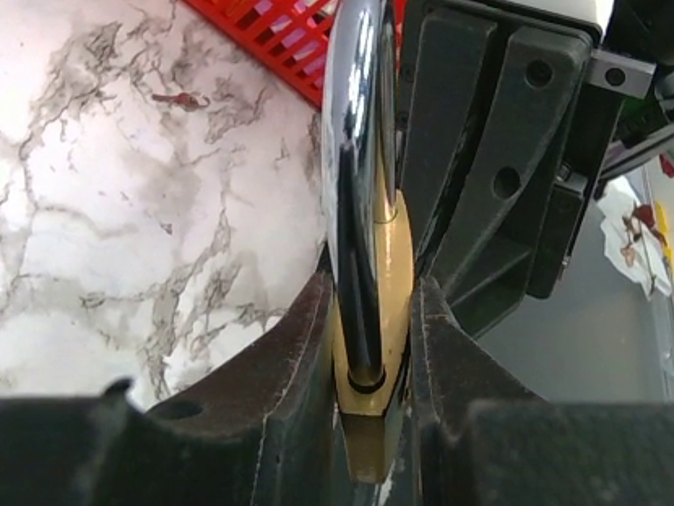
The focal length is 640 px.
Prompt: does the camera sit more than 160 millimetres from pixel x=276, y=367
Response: No

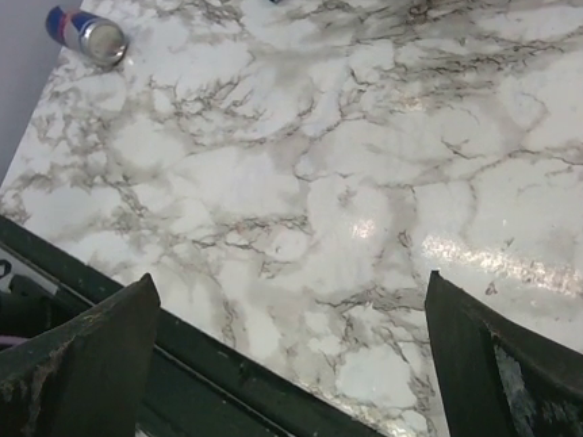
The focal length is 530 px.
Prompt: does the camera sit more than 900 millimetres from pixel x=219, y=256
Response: No

